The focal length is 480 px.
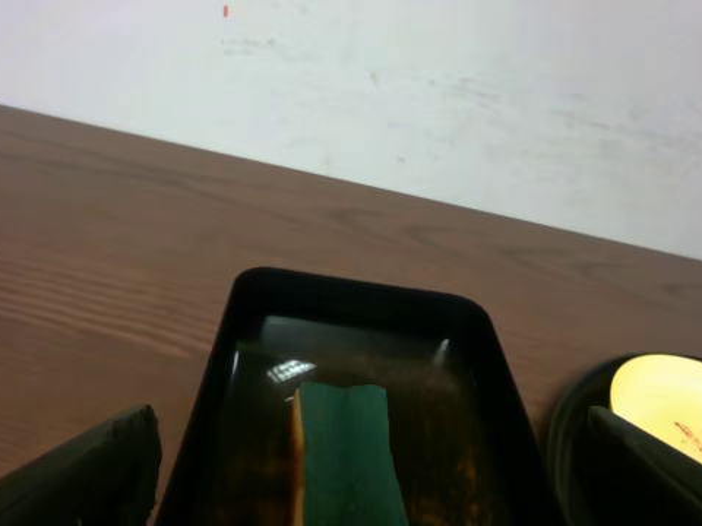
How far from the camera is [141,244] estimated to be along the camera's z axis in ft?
1.35

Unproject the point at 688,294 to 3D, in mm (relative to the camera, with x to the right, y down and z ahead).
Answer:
(389, 36, 528)

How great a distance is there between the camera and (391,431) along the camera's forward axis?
11.50 inches

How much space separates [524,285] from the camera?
47.7 centimetres

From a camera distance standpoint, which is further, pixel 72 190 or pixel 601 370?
pixel 72 190

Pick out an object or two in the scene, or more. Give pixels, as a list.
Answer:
- smaller black rectangular tray [233, 322]
- green sponge [351, 453]

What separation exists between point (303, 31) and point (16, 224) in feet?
1.11

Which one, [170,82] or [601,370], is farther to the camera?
[170,82]

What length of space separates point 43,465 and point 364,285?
278 millimetres

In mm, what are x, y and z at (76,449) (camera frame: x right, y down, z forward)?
(-42, 28, 73)

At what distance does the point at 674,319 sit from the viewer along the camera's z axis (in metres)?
0.48

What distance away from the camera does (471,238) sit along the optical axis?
54.0cm

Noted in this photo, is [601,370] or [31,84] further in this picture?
[31,84]

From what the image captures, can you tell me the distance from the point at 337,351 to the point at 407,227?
23.0 cm

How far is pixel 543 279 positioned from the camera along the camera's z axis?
49.3 centimetres

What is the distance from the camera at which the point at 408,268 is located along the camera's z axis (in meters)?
0.46

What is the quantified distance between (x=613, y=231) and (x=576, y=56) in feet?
0.76

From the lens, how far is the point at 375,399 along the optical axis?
0.928 feet
